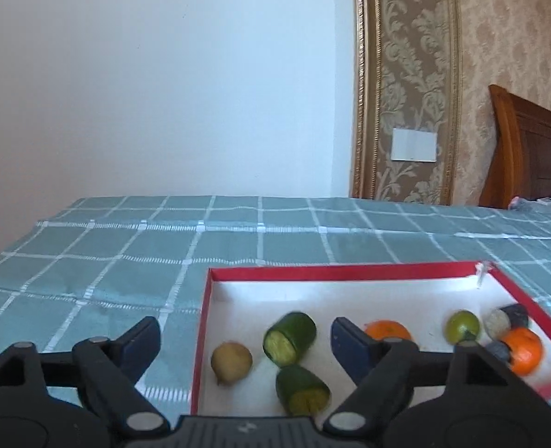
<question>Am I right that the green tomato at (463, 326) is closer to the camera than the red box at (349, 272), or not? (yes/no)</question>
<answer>yes</answer>
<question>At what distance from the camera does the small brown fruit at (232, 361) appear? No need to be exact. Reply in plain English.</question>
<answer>Somewhere near 21 cm.</answer>
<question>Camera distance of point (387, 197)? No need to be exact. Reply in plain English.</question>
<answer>93 cm, roughly.</answer>
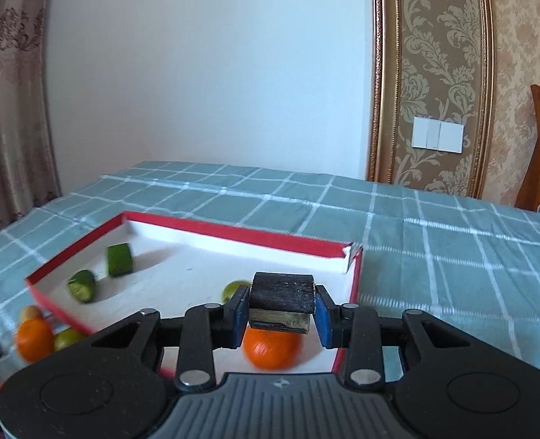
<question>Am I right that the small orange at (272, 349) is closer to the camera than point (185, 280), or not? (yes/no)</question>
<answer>yes</answer>
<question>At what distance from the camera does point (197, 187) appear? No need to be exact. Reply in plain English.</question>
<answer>Somewhere near 55 cm.</answer>
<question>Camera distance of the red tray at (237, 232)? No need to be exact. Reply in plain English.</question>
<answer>33 cm, roughly.</answer>
